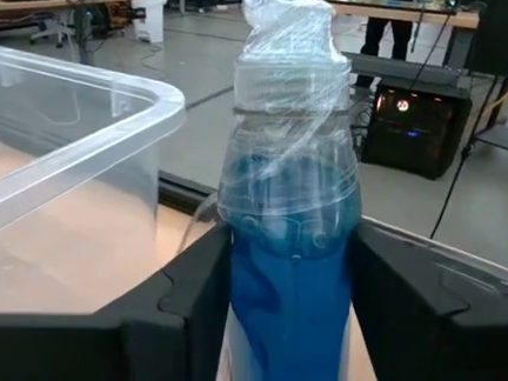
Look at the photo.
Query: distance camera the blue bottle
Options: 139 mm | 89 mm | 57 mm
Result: 89 mm
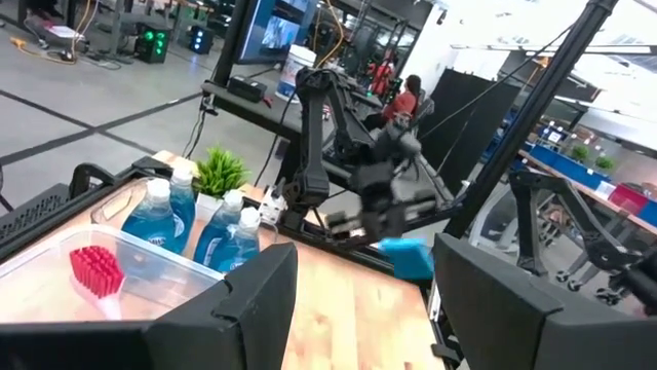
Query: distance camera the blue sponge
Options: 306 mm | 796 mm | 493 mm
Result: 493 mm
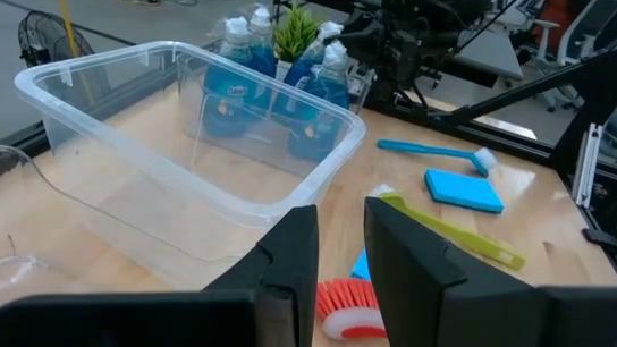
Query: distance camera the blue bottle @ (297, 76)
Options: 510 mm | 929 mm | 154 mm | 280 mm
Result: 510 mm
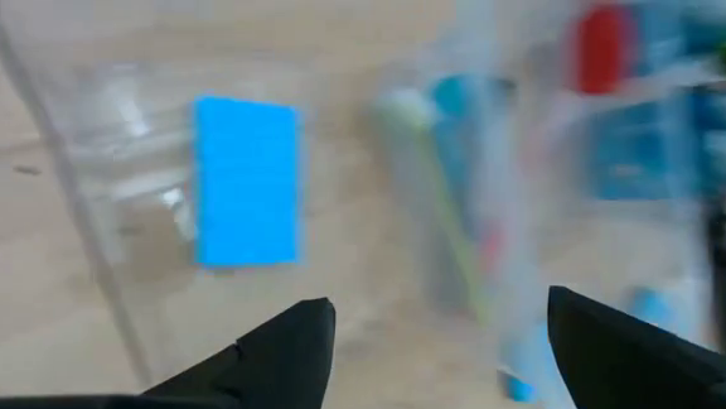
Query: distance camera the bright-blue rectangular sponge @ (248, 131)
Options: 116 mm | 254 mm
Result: 254 mm
